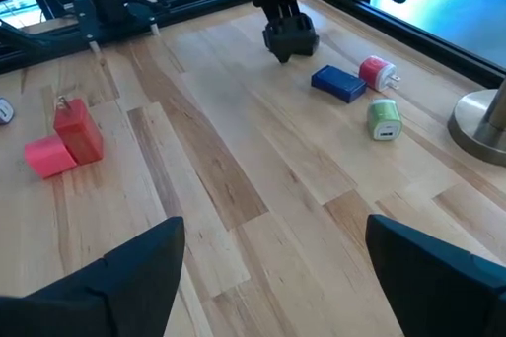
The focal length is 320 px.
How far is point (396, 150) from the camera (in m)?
0.336
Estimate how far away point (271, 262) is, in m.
0.264
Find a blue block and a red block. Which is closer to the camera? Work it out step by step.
Blue block: at (331, 80), depth ≈ 40.1 cm
Red block: at (75, 127), depth ≈ 32.7 cm
Comparison: 32.7 < 40.1
Closer to the camera: red block
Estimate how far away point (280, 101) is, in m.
0.407
